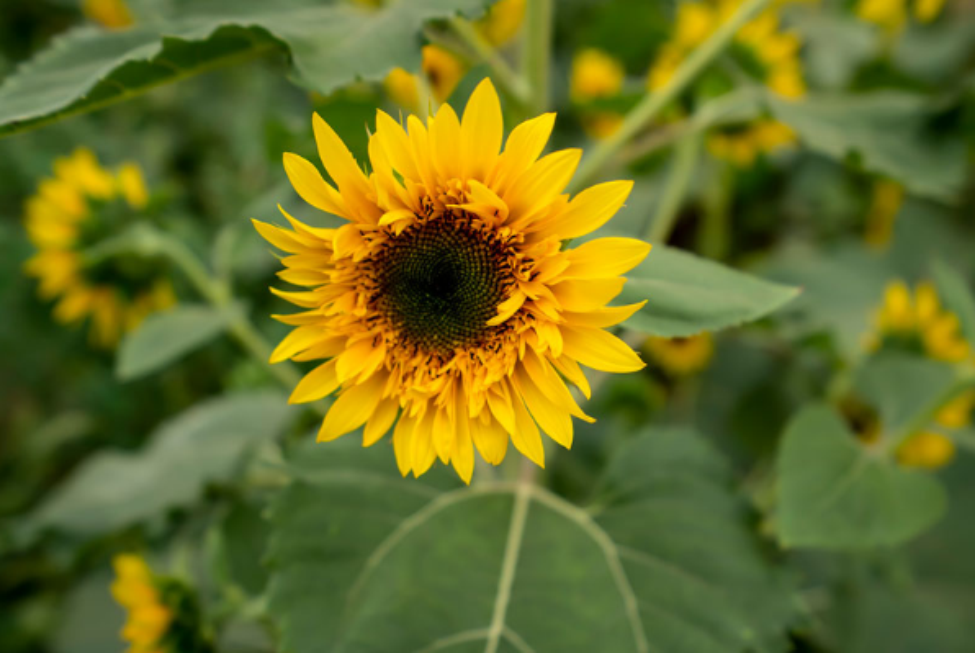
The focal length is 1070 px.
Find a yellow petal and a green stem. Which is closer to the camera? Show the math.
Yellow petal: pixel (481, 131), depth ≈ 31.5 cm
Green stem: pixel (203, 287), depth ≈ 53.0 cm
Comparison: 31.5 < 53.0
Closer to the camera: yellow petal
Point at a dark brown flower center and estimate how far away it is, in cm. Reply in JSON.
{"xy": [442, 282], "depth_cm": 35.8}
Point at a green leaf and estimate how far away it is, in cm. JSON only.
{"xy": [162, 465], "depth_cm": 54.4}
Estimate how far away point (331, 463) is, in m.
0.414
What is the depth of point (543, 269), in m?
0.325
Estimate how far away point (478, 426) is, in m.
0.334
